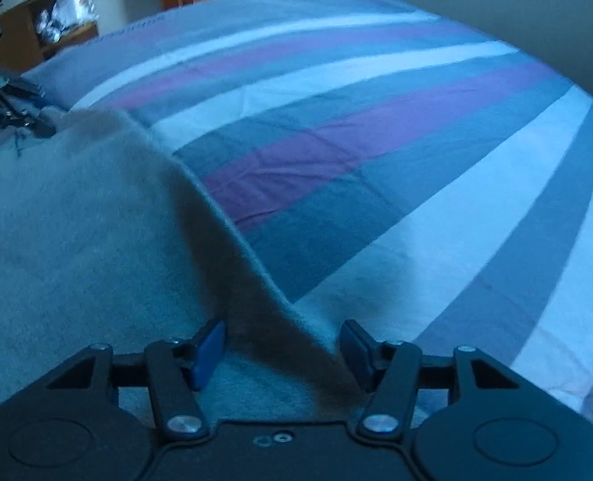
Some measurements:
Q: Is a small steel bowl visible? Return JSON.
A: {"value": false}
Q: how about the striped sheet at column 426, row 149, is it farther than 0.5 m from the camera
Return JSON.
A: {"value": false}
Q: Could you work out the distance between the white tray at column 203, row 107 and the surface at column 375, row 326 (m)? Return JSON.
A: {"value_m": null}
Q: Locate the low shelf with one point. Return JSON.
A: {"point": [47, 15]}
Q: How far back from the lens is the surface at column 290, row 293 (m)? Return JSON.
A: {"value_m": 0.160}
